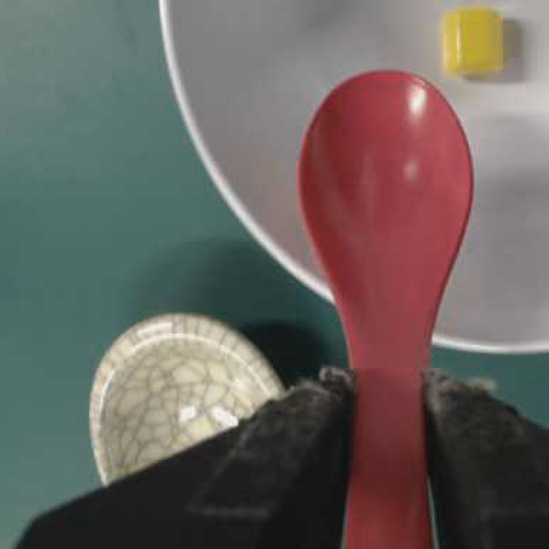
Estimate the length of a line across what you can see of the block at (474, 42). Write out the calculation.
Physical size ≈ 1.7 cm
Opposite edges: (441, 42), (503, 42)
Size in the image = 503 - 441 = 62 px
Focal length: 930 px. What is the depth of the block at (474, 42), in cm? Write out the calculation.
Distance = focal length * physical size / size in the image = 930 * 1.7 / 62 = 25.5 cm
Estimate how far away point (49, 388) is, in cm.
32.0
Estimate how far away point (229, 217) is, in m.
0.295
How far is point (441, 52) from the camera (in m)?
0.262
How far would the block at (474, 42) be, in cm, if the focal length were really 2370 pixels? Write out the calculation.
Distance = focal length * physical size / size in the image = 2370 * 1.7 / 62 = 65.0 cm
